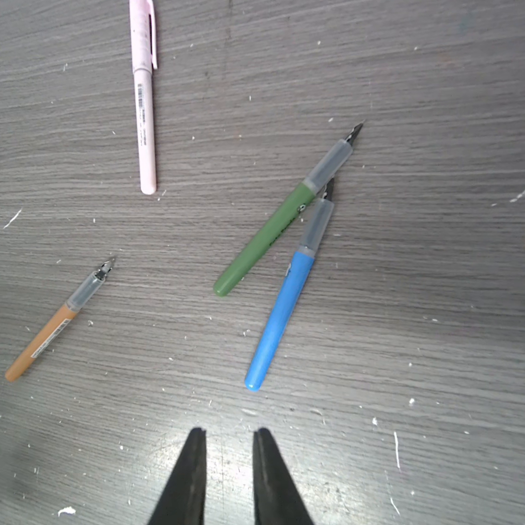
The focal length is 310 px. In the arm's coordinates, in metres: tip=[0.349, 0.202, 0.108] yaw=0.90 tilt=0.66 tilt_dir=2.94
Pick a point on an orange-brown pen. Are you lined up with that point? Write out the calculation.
Orange-brown pen: at (76, 301)
Spot straight below the gripper: (290, 376)
Error right in the picture ≈ -0.151 m
Error up in the picture ≈ 0.040 m
Picture right, in the arm's axes = (cos(yaw), sin(yaw)) = (cos(0.90), sin(0.90)) = (0.622, 0.783)
Picture up, in the arm's axes = (-sin(yaw), cos(yaw)) = (-0.783, 0.622)
Move = error right · picture right + error up · picture up = -0.151 · (0.622, 0.783) + 0.040 · (-0.783, 0.622) = (-0.125, -0.093) m
Goal = tip + move = (0.349, 0.202) + (-0.125, -0.093) = (0.224, 0.109) m
Distance to move = √((-0.125)² + (-0.093)²) = 0.156 m
Lined up (within 0.02 m)? 0.156 ≥ 0.02, so no
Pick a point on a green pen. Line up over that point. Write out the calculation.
Green pen: at (329, 164)
Spot straight below the gripper: (290, 376)
Error right in the picture ≈ 0.026 m
Error up in the picture ≈ 0.112 m
Picture right, in the arm's axes = (cos(yaw), sin(yaw)) = (cos(0.90), sin(0.90)) = (0.622, 0.783)
Picture up, in the arm's axes = (-sin(yaw), cos(yaw)) = (-0.783, 0.622)
Move = error right · picture right + error up · picture up = 0.026 · (0.622, 0.783) + 0.112 · (-0.783, 0.622) = (-0.072, 0.090) m
Goal = tip + move = (0.349, 0.202) + (-0.072, 0.090) = (0.277, 0.292) m
Distance to move = √((-0.072)² + 0.090²) = 0.115 m
Lined up already (within 0.02 m)? 0.115 ≥ 0.02, so no
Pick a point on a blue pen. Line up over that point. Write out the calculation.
Blue pen: at (323, 207)
Spot straight below the gripper: (290, 376)
Error right in the picture ≈ 0.022 m
Error up in the picture ≈ 0.089 m
Picture right, in the arm's axes = (cos(yaw), sin(yaw)) = (cos(0.90), sin(0.90)) = (0.622, 0.783)
Picture up, in the arm's axes = (-sin(yaw), cos(yaw)) = (-0.783, 0.622)
Move = error right · picture right + error up · picture up = 0.022 · (0.622, 0.783) + 0.089 · (-0.783, 0.622) = (-0.056, 0.073) m
Goal = tip + move = (0.349, 0.202) + (-0.056, 0.073) = (0.293, 0.275) m
Distance to move = √((-0.056)² + 0.073²) = 0.092 m
Lined up already (within 0.02 m)? 0.092 ≥ 0.02, so no
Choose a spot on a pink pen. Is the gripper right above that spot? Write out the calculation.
Pink pen: at (144, 60)
Spot straight below the gripper: (290, 376)
Error right in the picture ≈ -0.095 m
Error up in the picture ≈ 0.197 m
Picture right, in the arm's axes = (cos(yaw), sin(yaw)) = (cos(0.90), sin(0.90)) = (0.622, 0.783)
Picture up, in the arm's axes = (-sin(yaw), cos(yaw)) = (-0.783, 0.622)
Move = error right · picture right + error up · picture up = -0.095 · (0.622, 0.783) + 0.197 · (-0.783, 0.622) = (-0.213, 0.048) m
Goal = tip + move = (0.349, 0.202) + (-0.213, 0.048) = (0.136, 0.250) m
Distance to move = √((-0.213)² + 0.048²) = 0.218 m
Lined up (within 0.02 m)? 0.218 ≥ 0.02, so no
